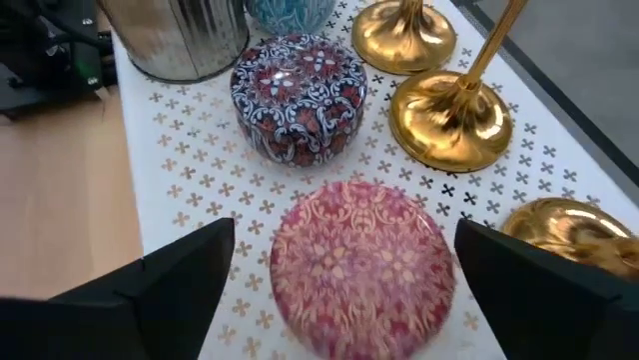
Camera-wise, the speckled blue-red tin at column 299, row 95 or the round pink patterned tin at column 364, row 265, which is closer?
The round pink patterned tin is the nearer one.
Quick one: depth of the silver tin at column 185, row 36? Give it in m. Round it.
0.17 meters, roughly.
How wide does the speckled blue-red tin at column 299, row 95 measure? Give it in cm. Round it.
Close to 6 centimeters.
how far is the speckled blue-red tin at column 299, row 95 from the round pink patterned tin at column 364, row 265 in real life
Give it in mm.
Around 78 millimeters, point to point.
